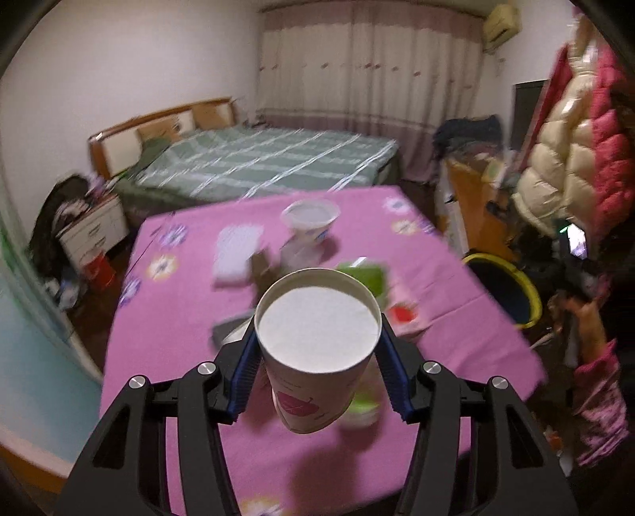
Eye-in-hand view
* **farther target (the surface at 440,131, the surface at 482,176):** the surface at 440,131
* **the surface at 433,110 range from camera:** 2.25 metres
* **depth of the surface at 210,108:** 2.18 metres
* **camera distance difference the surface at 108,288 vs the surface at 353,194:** 0.70 metres
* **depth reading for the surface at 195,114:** 2.06 metres
